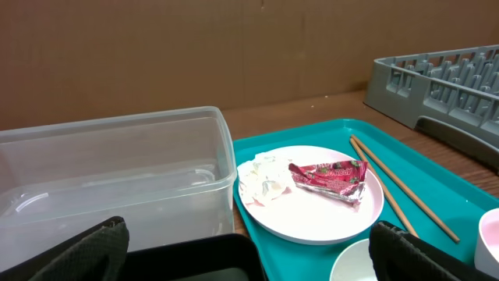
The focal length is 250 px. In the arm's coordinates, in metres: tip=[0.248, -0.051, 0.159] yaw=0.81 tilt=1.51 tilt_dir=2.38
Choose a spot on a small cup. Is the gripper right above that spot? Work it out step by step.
Small cup: pixel (487, 244)
Where the gripper would land: below the image
Gap right in the image ≈ 0.210 m
Gap up in the image ≈ 0.085 m
Image right, in the arm's axes = (cos(yaw), sin(yaw)) = (cos(0.81), sin(0.81)) = (0.689, 0.724)
Image up, in the arm's axes = (-sin(yaw), cos(yaw)) = (-0.724, 0.689)
Move = gap right × image right + gap up × image up = 0.210 × (0.689, 0.724) + 0.085 × (-0.724, 0.689) = (0.083, 0.211) m
New position = tip + move = (0.248, -0.051) + (0.083, 0.211) = (0.331, 0.160) m
Distance to move = √(0.083² + 0.211²) = 0.227 m
Lined up (within 0.02 m)? 0.227 ≥ 0.02, so no
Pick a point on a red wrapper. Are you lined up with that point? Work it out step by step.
Red wrapper: pixel (335, 179)
Where the gripper would land: below the image
Gap right in the image ≈ 0.106 m
Gap up in the image ≈ 0.193 m
Image right, in the arm's axes = (cos(yaw), sin(yaw)) = (cos(0.81), sin(0.81)) = (0.689, 0.724)
Image up, in the arm's axes = (-sin(yaw), cos(yaw)) = (-0.724, 0.689)
Move = gap right × image right + gap up × image up = 0.106 × (0.689, 0.724) + 0.193 × (-0.724, 0.689) = (-0.067, 0.210) m
New position = tip + move = (0.248, -0.051) + (-0.067, 0.210) = (0.181, 0.159) m
Distance to move = √((-0.067)² + 0.210²) = 0.220 m
Lined up (within 0.02 m)? 0.220 ≥ 0.02, so no
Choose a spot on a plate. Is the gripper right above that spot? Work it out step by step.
Plate: pixel (307, 218)
Where the gripper would land: below the image
Gap right in the image ≈ 0.065 m
Gap up in the image ≈ 0.156 m
Image right, in the arm's axes = (cos(yaw), sin(yaw)) = (cos(0.81), sin(0.81)) = (0.689, 0.724)
Image up, in the arm's axes = (-sin(yaw), cos(yaw)) = (-0.724, 0.689)
Move = gap right × image right + gap up × image up = 0.065 × (0.689, 0.724) + 0.156 × (-0.724, 0.689) = (-0.068, 0.155) m
New position = tip + move = (0.248, -0.051) + (-0.068, 0.155) = (0.180, 0.104) m
Distance to move = √((-0.068)² + 0.155²) = 0.169 m
Lined up (within 0.02 m)? 0.169 ≥ 0.02, so no
